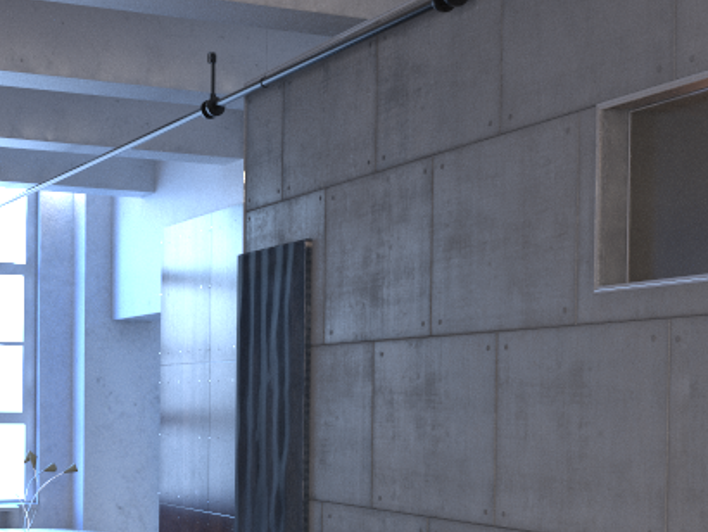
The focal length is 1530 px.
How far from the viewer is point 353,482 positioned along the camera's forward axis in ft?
21.2

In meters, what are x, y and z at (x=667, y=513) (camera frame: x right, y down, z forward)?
(0.93, 0.74, 4.50)

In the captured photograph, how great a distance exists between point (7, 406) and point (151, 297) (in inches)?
79.7

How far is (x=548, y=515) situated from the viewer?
5074 mm

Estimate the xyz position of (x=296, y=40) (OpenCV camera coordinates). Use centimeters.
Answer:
(-33, -125, 879)

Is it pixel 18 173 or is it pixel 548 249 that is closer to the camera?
pixel 548 249

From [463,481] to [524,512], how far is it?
0.43m

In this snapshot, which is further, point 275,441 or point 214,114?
point 214,114

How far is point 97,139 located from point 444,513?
5.32 metres

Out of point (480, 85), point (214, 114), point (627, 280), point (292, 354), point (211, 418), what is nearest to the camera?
point (627, 280)

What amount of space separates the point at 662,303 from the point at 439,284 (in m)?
1.41

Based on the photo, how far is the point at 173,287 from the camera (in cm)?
1190

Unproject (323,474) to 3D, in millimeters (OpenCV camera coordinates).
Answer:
(-134, 922, 6737)

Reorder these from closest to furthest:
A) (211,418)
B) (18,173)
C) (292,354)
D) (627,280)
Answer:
(627,280), (292,354), (211,418), (18,173)

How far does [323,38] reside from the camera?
8.86 meters

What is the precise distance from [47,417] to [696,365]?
9953 millimetres

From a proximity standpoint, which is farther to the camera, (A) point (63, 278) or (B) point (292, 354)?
(A) point (63, 278)

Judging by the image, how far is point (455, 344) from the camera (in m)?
5.72

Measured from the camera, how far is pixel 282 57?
28.7 ft

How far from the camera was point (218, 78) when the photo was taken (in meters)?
8.56

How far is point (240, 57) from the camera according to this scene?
28.3ft

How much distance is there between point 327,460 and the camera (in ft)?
22.0

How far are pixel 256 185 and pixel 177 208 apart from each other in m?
4.46
